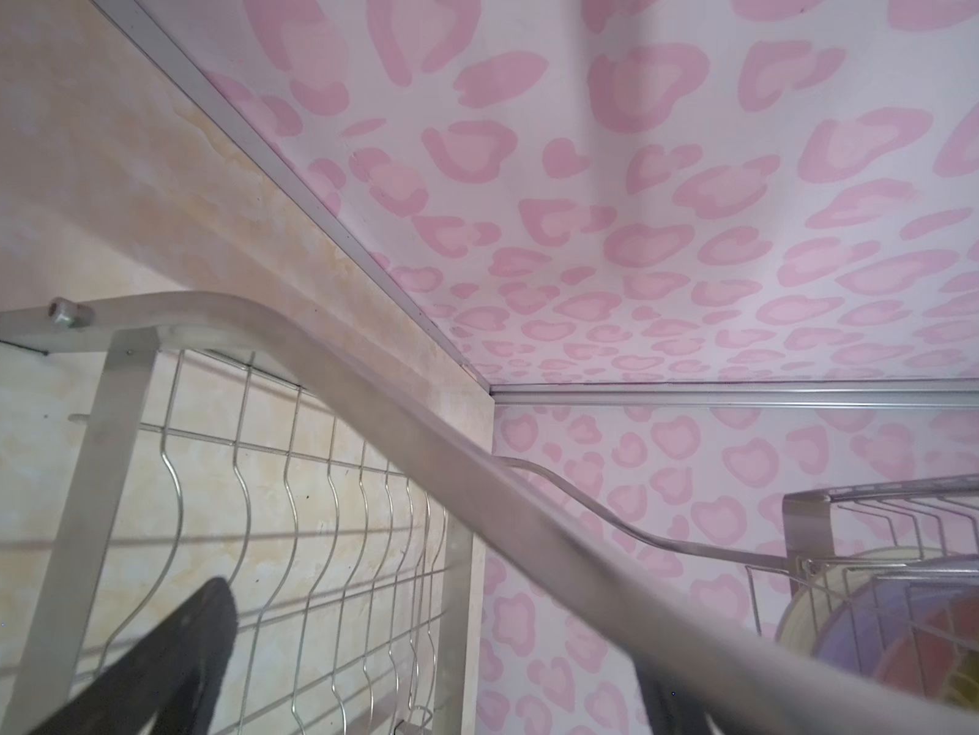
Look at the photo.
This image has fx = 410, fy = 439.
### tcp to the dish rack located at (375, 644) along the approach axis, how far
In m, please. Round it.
0.17

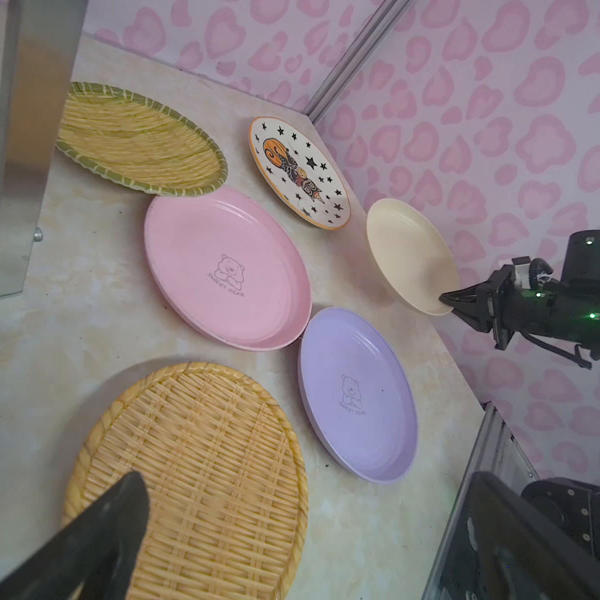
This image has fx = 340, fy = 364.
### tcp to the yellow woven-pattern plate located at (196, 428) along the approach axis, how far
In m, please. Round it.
0.13

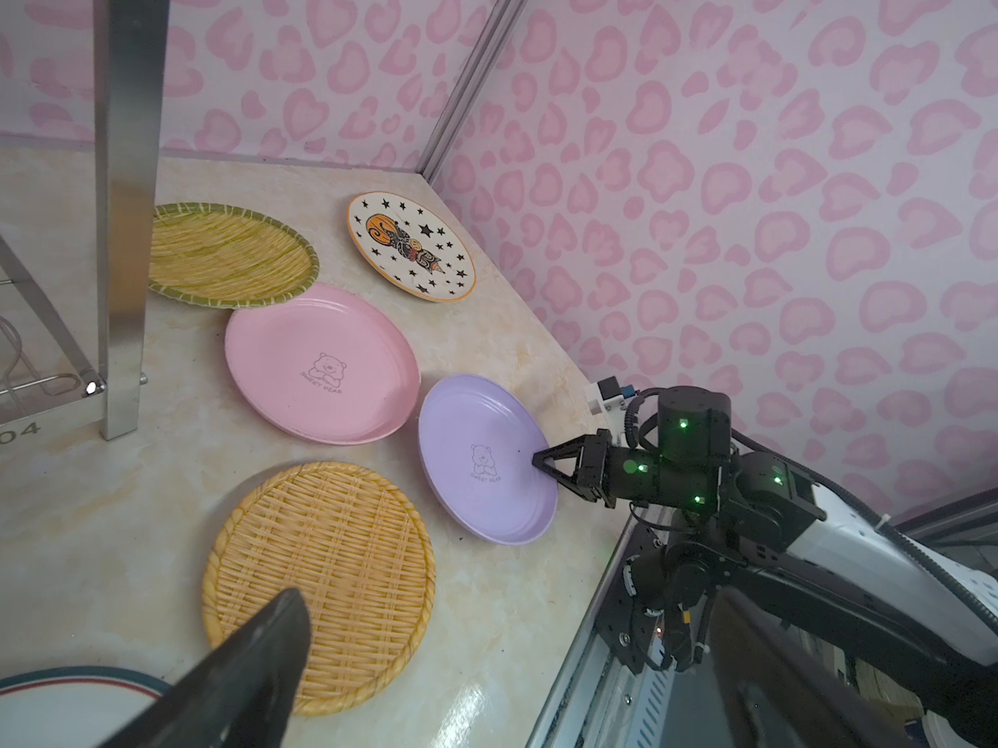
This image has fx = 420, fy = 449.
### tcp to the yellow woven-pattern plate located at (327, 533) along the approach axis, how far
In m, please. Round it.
0.20

